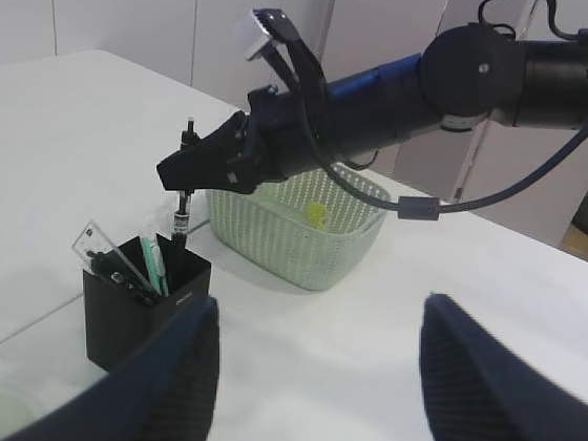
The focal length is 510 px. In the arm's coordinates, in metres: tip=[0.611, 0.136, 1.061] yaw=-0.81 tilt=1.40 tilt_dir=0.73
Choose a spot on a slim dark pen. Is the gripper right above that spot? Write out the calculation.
Slim dark pen: at (182, 218)
Going straight down, the gripper lands: below the picture
Error right in the picture ≈ -0.084 m
Error up in the picture ≈ 0.291 m
Picture right, in the arm's axes = (cos(yaw), sin(yaw)) = (cos(-0.81), sin(-0.81)) = (0.689, -0.724)
Picture up, in the arm's axes = (-sin(yaw), cos(yaw)) = (0.724, 0.689)
Move = error right * picture right + error up * picture up = -0.084 * (0.689, -0.724) + 0.291 * (0.724, 0.689) = (0.153, 0.261) m
Goal = tip + move = (0.611, 0.136) + (0.153, 0.261) = (0.764, 0.397) m
Distance to move = sqrt(0.153^2 + 0.261^2) = 0.303 m
Lined up (within 0.02 m)? 0.303 >= 0.02, so no
